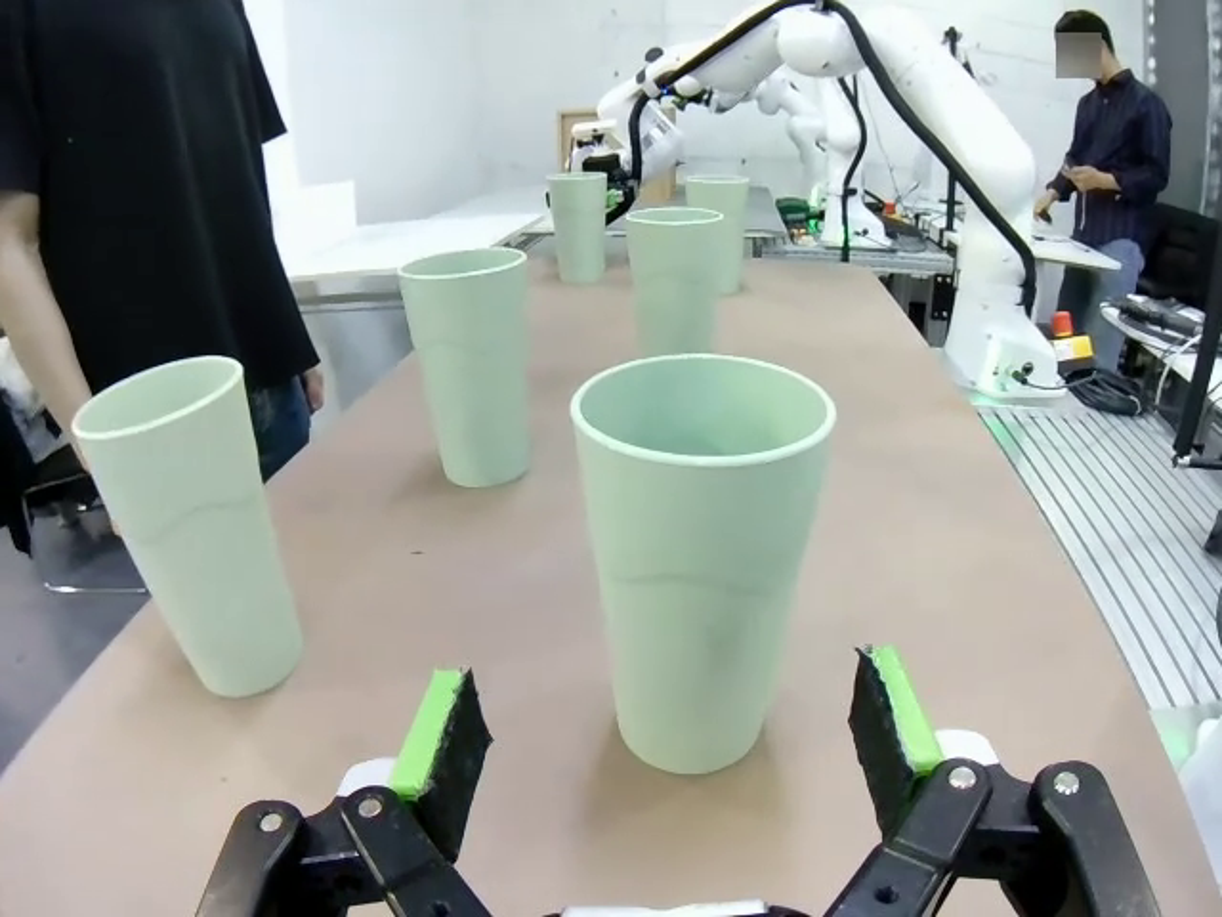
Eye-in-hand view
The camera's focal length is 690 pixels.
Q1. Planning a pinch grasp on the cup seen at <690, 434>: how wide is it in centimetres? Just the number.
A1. 7.2

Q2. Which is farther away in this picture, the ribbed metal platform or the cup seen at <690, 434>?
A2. ribbed metal platform

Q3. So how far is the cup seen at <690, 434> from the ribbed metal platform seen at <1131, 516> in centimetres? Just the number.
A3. 69.8

